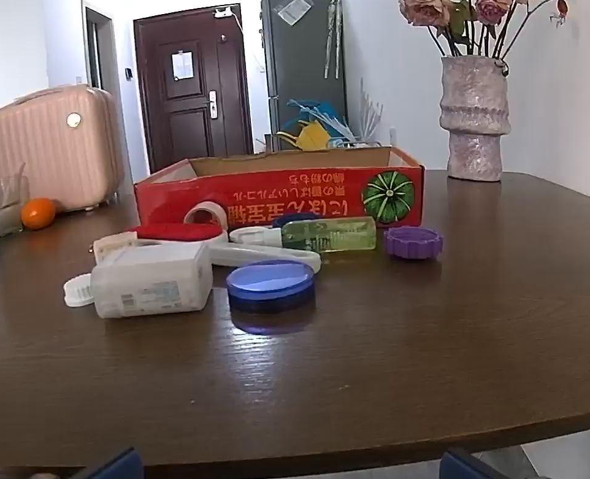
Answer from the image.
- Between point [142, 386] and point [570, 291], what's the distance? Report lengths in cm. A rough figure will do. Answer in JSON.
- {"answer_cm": 33}
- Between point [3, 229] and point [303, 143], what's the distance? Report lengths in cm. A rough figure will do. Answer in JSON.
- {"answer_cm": 248}
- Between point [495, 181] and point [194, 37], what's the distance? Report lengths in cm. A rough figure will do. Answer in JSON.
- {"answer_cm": 457}
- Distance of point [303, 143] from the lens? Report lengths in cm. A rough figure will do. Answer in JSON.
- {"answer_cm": 304}
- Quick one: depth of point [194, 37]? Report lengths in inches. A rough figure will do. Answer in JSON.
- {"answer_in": 181}
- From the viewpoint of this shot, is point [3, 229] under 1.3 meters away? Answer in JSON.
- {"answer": true}
